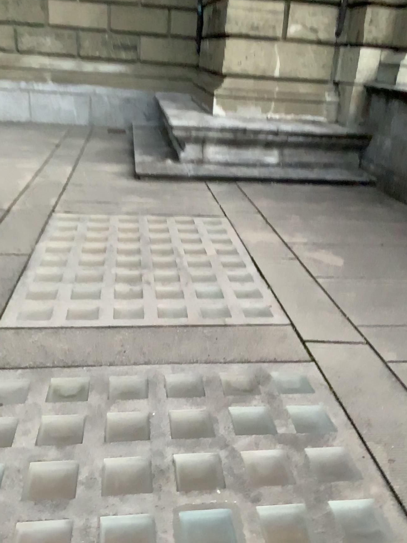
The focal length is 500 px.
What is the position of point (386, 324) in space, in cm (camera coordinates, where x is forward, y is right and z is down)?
(314, 116, 33)

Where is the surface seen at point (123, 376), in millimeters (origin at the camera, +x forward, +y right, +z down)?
(2447, -393, 512)

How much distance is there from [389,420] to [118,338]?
1.44 m

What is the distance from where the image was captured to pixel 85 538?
1614mm

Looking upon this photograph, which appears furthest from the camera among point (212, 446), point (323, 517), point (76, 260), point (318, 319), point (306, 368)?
point (76, 260)

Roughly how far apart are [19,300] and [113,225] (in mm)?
1567

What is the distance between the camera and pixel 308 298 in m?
3.42

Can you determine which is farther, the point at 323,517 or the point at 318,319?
the point at 318,319

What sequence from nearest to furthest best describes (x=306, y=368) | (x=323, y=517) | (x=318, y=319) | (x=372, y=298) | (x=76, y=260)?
(x=323, y=517)
(x=306, y=368)
(x=318, y=319)
(x=372, y=298)
(x=76, y=260)

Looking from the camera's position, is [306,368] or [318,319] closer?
[306,368]

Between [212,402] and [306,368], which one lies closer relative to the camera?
[212,402]

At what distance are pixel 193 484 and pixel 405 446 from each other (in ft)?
3.03

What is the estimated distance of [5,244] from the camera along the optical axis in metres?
4.00

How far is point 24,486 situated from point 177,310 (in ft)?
4.96

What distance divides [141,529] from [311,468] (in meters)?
0.71

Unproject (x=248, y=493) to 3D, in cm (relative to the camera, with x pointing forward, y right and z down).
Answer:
(183, 16, 81)

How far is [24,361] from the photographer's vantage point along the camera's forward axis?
2.50 meters

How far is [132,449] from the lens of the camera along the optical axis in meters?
2.01

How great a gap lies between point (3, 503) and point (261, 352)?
1473 millimetres

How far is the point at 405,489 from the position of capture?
1.89 m

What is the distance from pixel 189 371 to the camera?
252cm

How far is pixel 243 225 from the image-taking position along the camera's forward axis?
4782 mm

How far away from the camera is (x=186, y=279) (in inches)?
141
